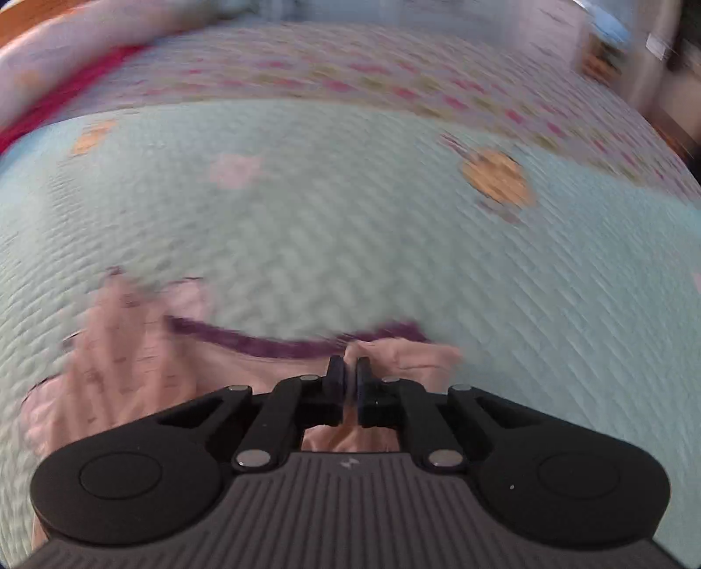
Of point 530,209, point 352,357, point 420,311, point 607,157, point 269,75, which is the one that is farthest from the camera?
point 269,75

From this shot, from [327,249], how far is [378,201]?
5.4 cm

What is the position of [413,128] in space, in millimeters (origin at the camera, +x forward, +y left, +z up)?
(276, -56, 151)

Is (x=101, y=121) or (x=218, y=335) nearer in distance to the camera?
(x=218, y=335)

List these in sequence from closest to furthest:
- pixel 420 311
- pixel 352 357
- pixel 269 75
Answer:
pixel 352 357 → pixel 420 311 → pixel 269 75

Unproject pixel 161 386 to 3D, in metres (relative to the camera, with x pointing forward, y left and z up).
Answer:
(0.131, 0.092, -0.047)

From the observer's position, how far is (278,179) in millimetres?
224

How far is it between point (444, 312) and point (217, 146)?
234mm

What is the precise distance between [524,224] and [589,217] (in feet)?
0.269

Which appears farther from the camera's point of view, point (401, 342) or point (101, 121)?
point (101, 121)

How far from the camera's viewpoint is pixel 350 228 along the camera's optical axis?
0.653 feet

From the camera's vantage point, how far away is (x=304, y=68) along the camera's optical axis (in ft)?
1.254

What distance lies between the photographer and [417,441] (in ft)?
0.204

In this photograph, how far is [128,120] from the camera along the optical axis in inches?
11.96

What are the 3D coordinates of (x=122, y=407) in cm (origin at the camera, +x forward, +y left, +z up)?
(12.0, 11.1, -5.7)

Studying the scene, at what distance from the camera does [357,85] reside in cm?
34.0

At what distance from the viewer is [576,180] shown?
10.01 inches

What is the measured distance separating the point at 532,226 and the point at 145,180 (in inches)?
12.42

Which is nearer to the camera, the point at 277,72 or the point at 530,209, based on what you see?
the point at 530,209

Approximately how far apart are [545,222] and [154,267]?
27.8 centimetres

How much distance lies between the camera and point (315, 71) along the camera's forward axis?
372 millimetres

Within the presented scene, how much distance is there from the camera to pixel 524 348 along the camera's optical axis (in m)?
0.155

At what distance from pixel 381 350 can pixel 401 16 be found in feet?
5.933
